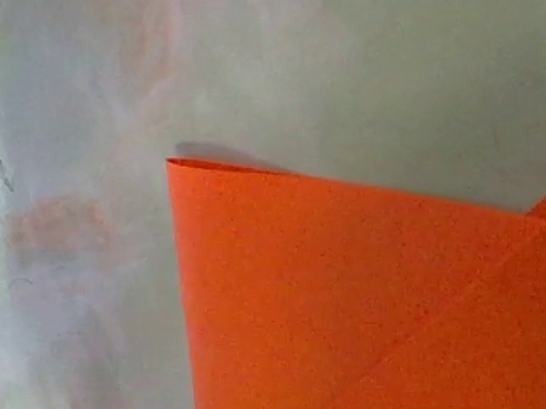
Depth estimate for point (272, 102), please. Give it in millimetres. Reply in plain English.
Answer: Estimated at 84mm.
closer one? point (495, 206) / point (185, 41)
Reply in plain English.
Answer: Point (495, 206) is closer.
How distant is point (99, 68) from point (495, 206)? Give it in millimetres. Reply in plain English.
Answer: My estimate is 80mm.
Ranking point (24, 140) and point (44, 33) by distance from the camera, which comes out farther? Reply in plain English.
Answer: I'd go with point (24, 140).
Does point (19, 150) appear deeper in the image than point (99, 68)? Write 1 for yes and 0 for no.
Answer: 1
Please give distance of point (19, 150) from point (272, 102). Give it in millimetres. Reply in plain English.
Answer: Just about 95mm.
